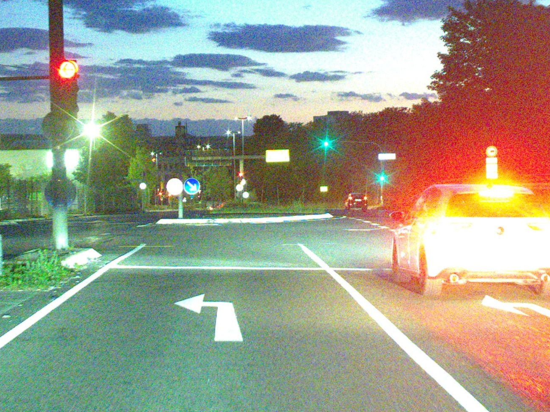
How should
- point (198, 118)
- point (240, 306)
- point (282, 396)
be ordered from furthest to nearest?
point (198, 118) > point (240, 306) > point (282, 396)

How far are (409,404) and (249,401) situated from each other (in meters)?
1.08

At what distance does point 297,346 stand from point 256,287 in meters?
6.63

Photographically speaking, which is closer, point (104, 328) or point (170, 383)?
point (170, 383)

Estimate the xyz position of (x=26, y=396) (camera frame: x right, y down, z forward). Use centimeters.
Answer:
(-172, 131, 993)

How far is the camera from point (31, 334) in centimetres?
1373

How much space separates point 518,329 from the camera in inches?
580

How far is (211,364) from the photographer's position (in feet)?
38.3

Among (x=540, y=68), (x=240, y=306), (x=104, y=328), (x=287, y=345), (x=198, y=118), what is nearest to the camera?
(x=287, y=345)

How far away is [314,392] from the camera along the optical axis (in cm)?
1027

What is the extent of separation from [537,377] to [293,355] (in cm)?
222

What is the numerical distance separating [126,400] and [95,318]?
5.49 m

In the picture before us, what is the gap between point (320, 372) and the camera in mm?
11316

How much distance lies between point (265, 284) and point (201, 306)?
134 inches

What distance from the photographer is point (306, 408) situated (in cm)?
960

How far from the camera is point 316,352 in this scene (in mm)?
12646

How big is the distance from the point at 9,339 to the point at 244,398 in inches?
163

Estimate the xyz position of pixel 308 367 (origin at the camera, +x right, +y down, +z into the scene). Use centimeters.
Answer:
(27, 129, 1164)

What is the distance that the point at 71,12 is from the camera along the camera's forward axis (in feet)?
88.4

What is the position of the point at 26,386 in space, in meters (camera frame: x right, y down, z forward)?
(-1.79, 1.29, 10.39)

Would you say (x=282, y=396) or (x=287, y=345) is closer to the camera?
(x=282, y=396)

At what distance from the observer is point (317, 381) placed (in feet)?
35.5
